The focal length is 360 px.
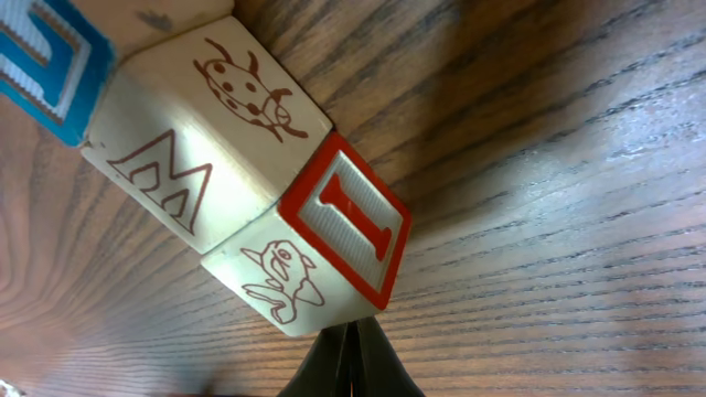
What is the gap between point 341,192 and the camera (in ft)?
0.251

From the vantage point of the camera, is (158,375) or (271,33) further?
(158,375)

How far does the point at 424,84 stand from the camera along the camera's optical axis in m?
0.069

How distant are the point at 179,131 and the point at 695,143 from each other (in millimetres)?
88

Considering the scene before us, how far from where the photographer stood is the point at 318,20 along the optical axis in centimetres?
6.8

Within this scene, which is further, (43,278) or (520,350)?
(43,278)

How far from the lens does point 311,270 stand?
0.072 meters

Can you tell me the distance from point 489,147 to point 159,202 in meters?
0.068

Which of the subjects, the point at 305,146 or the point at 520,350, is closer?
the point at 305,146

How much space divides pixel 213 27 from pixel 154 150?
0.084ft

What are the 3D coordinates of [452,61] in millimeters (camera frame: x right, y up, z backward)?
(19, 25, -65)

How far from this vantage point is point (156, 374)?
0.243m

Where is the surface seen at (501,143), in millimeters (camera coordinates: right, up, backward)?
(30, 11, -72)

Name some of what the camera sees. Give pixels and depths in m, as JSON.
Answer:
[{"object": "blue block", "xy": [44, 61], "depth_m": 0.053}, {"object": "ladybug block", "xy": [237, 83], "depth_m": 0.067}]

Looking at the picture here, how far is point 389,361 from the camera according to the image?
6.5 centimetres

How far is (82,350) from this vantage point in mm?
266

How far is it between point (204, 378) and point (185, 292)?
0.312ft

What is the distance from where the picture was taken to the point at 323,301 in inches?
3.02
